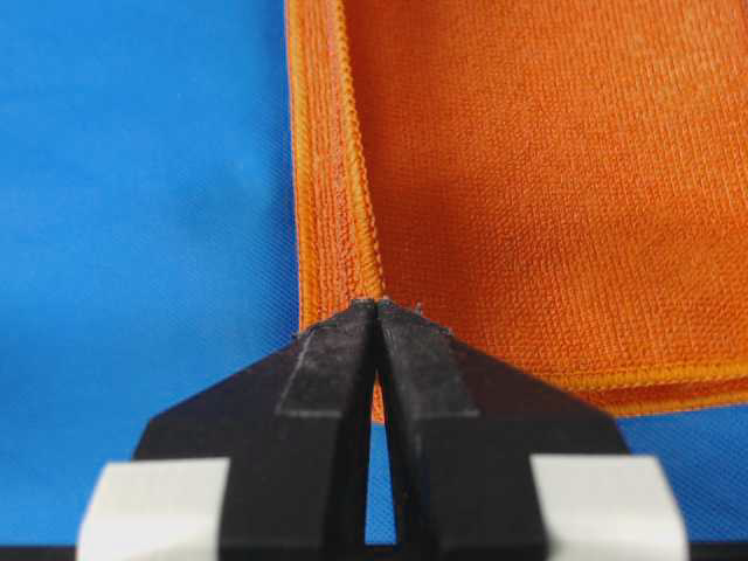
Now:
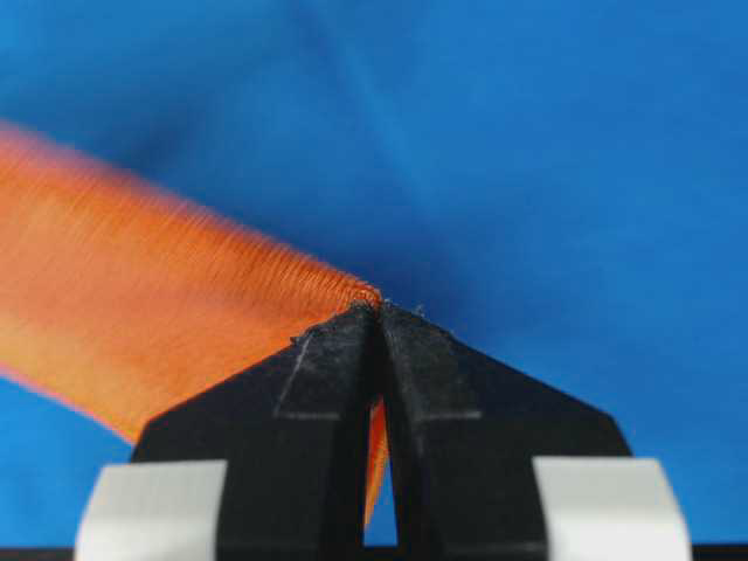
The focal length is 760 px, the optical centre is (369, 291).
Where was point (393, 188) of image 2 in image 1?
out of view
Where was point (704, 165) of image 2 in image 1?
out of view
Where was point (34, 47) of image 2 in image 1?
out of view
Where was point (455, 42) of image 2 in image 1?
out of view
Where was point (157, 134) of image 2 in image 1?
out of view
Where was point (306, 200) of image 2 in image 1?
out of view
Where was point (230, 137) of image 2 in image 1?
out of view
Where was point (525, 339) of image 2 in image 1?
out of view
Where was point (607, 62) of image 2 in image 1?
out of view
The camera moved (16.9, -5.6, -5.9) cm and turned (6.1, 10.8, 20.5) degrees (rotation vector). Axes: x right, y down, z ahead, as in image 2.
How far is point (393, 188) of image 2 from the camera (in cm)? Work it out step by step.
Match in image 1: out of view, so can't triangulate
Depth ≈ 30.5 cm
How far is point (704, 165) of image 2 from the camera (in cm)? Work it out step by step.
Match in image 1: out of view, so can't triangulate
Depth ≈ 30.2 cm
